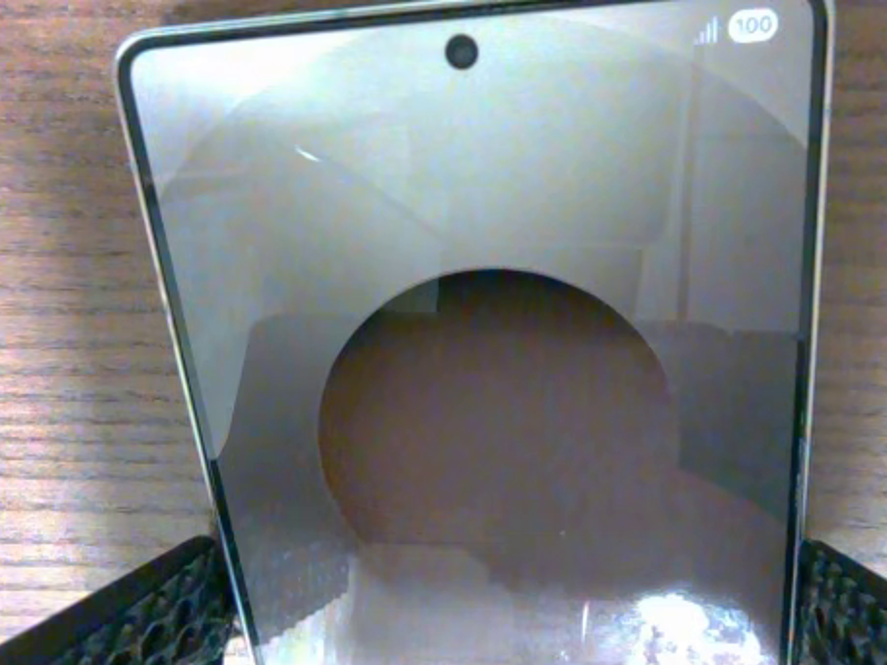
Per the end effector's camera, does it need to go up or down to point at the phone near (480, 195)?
up
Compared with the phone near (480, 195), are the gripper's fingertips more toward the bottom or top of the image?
bottom
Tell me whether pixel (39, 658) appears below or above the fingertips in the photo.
below
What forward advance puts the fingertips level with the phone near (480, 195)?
6 mm
